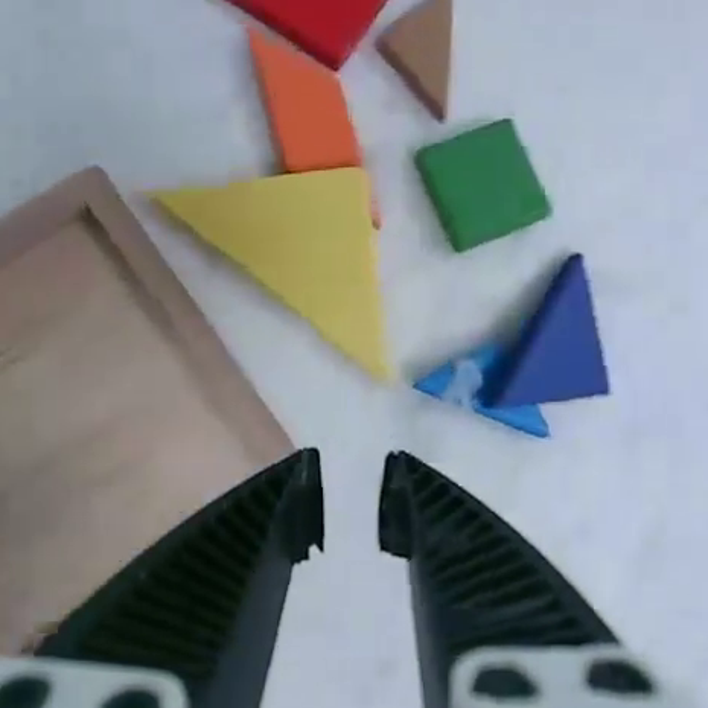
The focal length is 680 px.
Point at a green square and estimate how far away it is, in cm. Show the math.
Pixel: (483, 183)
Endpoints: (460, 133), (505, 236)
Size in pixels = √((505 − 460)² + (236 − 133)²) = 112 px
Physical size ≈ 3.7 cm
Distance from the camera = focal length × physical size / size in pixels = 680 × 3.7 / 112 = 22.5 cm
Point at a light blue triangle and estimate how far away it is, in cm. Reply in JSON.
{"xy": [472, 389], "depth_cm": 22.4}
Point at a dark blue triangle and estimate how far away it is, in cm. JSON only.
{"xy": [556, 343], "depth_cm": 21.9}
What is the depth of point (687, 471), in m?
0.234
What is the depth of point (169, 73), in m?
0.224
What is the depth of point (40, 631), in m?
0.203
